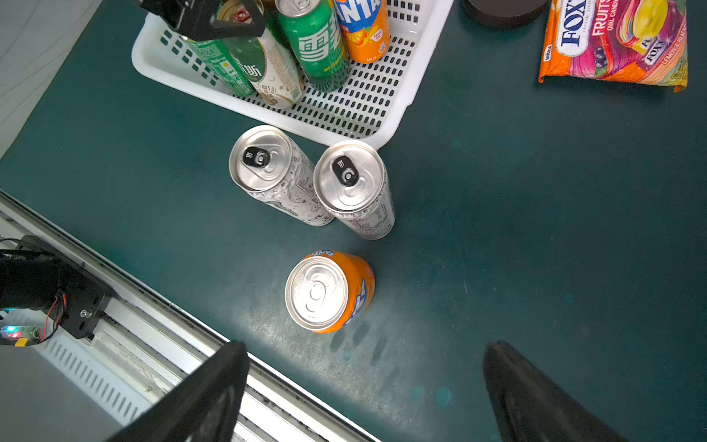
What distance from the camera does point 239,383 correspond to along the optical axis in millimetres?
87

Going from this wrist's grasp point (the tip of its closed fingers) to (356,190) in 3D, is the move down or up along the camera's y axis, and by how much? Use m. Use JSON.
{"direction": "up", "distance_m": 0.068}

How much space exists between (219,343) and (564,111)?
0.53 m

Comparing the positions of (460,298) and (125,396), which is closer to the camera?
(460,298)

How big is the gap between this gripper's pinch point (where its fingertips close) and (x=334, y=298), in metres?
0.11

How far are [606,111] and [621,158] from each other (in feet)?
0.20

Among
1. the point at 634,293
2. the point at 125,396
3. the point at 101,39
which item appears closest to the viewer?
the point at 634,293

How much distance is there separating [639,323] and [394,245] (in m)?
0.27

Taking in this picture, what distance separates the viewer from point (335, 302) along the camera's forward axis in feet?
0.65

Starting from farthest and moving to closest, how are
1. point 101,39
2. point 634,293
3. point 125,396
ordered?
point 101,39 → point 125,396 → point 634,293

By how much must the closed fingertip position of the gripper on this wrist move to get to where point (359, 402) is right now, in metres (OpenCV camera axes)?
(-0.001, 0.150, 0.191)

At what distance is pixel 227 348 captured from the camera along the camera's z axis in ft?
0.30

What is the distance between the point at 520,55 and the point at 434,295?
332 mm

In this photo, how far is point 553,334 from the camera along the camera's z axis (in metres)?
0.27

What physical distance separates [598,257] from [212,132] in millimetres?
549

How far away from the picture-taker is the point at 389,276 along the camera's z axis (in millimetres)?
311

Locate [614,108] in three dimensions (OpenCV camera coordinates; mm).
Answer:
(322, -128, 313)

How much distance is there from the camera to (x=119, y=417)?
31.9cm

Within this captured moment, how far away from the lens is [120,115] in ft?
1.43

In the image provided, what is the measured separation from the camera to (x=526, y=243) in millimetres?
295

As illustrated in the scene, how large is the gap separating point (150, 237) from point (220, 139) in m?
0.17

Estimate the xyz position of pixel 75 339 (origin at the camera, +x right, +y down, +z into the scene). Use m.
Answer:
(-0.408, 0.164, 0.354)

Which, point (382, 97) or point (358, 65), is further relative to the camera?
point (358, 65)

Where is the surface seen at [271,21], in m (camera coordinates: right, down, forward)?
(-0.101, -0.207, 0.282)

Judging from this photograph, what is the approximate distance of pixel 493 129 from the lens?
33.1 cm

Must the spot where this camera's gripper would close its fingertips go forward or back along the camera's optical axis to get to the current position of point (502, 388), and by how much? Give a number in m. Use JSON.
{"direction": "back", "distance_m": 0.019}

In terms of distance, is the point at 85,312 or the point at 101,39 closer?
the point at 85,312
